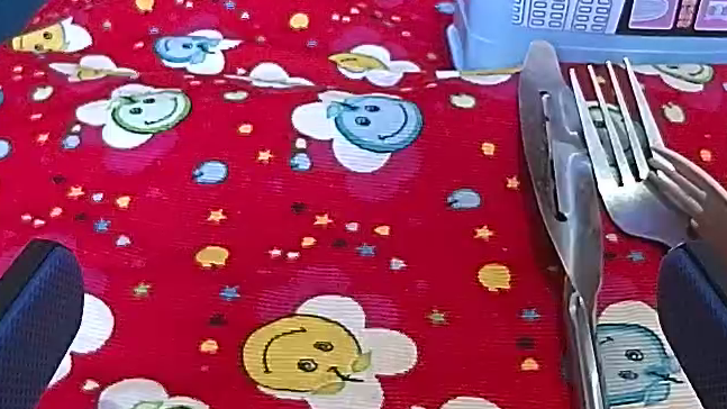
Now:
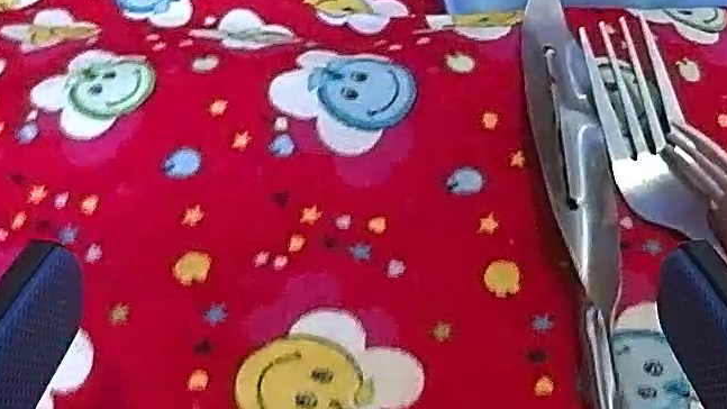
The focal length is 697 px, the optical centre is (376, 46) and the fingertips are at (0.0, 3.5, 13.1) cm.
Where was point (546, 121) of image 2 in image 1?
[540, 152]
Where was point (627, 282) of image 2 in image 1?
[610, 283]
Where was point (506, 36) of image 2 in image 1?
[505, 82]
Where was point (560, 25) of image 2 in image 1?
[555, 74]
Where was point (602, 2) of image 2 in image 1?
[596, 58]
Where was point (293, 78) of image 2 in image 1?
[313, 108]
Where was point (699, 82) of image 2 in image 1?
[683, 123]
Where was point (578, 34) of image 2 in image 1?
[570, 81]
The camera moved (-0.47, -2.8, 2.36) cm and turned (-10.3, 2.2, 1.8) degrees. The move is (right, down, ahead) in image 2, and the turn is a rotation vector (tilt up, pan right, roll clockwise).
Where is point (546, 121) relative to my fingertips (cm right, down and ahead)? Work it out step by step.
In image 1: (540, 152)
Lens distortion: small
Without the rotation = (540, 152) rotated by (10.3, -2.2, -1.8) degrees = (512, 21)
Disparity in y = 21 - 121 = -100 px
Pixels from centre = 21 - 46 = -25 px
Depth = (focal length * move down - pixels from centre * move ahead) / disparity = (697 * (-2.8) - (-25) * 2.36) / (-100) = (-1951.6 - (-59)) / (-100) = -1892.6 / (-100) = 18.9 cm
Right of the camera = (x - centre x) * depth / focal length = (546 - 376) * 18.9 / 697 = 4.6 cm
Down from the camera = (y - centre y) * depth / focal length = (121 - 46) * 18.9 / 697 = 2.0 cm
From the fingertips = (right, down, depth) - fingertips = (4.6, 2.0, 18.9) - (0.0, 3.5, 13.1) = (4.6, -1.5, 5.8) cm
Between the fingers? no
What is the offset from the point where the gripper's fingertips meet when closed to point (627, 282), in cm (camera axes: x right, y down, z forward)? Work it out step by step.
In image 1: (610, 283)
Lens distortion: large, but it has little effect on this depth
Without the rotation = (610, 283) rotated by (10.3, -2.2, -1.8) degrees = (577, 141)
Disparity in y = 141 - 282 = -141 px
Pixels from centre = 141 - 46 = 95 px
Depth = (focal length * move down - pixels from centre * move ahead) / disparity = (697 * (-2.8) - 95 * 2.36) / (-141) = (-1951.6 - 224.2) / (-141) = -2175.8 / (-141) = 15.4 cm
Right of the camera: about 6.1 cm
Down from the camera: about 5.7 cm
From the fingertips = (right, down, depth) - fingertips = (6.1, 5.7, 15.4) - (0.0, 3.5, 13.1) = (6.1, 2.2, 2.3) cm
Between the fingers? no
